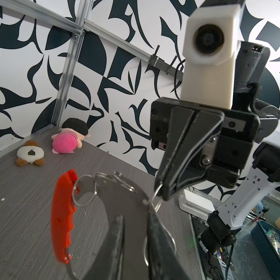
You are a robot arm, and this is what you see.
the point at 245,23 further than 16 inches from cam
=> yes
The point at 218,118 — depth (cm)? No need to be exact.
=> Roughly 13 centimeters from the viewpoint.
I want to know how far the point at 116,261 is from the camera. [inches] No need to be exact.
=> 3 inches from the camera.
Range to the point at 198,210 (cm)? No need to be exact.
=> Roughly 70 centimeters from the viewpoint.
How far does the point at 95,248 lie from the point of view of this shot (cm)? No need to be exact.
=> I'd say 42 centimeters.
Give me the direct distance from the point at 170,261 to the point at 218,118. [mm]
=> About 108 millimeters.
